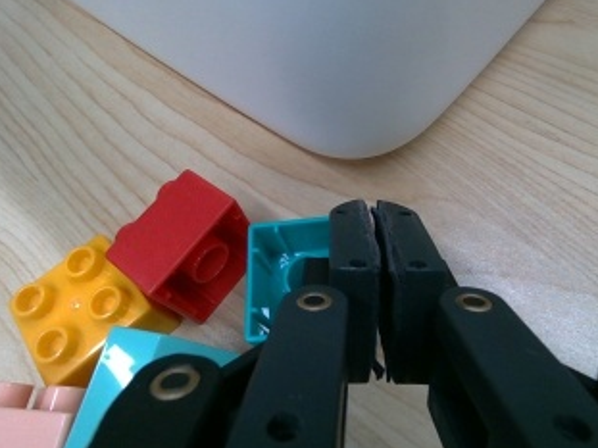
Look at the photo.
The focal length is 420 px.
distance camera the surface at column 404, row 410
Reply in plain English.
It's roughly 0.108 m from the lens.
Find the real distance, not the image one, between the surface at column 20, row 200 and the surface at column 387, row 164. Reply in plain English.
Just about 0.139 m.
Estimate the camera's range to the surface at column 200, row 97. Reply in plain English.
Looks like 0.174 m.
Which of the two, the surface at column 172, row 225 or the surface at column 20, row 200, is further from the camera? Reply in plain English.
Farther: the surface at column 20, row 200
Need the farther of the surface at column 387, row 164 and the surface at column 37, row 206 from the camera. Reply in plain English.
the surface at column 37, row 206
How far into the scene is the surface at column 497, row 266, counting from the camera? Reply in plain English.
It's about 0.119 m away.
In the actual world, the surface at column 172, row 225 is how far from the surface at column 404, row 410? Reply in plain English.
Straight line: 0.078 m.
